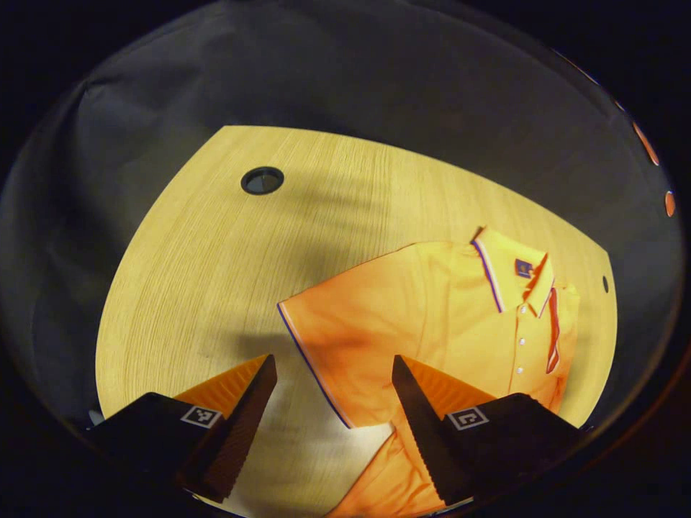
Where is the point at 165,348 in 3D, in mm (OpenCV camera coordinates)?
(-148, 84, 133)

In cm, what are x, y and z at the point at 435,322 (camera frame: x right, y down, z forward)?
(8.0, 6.4, 18.7)

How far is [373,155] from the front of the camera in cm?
27.9

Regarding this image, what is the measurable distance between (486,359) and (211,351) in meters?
0.25

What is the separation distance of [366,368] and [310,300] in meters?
0.08

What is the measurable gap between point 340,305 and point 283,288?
0.05 metres

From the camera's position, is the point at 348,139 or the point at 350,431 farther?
the point at 348,139

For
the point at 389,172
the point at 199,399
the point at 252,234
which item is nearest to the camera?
the point at 199,399

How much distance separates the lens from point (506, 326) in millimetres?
193

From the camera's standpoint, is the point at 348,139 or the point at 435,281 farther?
the point at 348,139

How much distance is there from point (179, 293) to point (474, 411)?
0.22m

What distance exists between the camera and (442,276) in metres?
0.21

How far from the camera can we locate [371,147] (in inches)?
11.35

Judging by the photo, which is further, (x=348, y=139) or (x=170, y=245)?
(x=348, y=139)

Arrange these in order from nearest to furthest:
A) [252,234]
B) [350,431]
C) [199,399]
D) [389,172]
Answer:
[199,399] < [350,431] < [252,234] < [389,172]

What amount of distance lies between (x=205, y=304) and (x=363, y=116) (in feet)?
1.16

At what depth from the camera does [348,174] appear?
9.95 inches

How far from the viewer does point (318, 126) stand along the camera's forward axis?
31.6 cm

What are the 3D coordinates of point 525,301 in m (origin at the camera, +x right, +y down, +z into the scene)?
(0.217, 0.056, 0.209)

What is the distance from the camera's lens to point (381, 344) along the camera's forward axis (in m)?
0.17

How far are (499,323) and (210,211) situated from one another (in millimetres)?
326

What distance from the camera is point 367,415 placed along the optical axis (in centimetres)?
14.2

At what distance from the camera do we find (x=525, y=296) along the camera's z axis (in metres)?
0.21
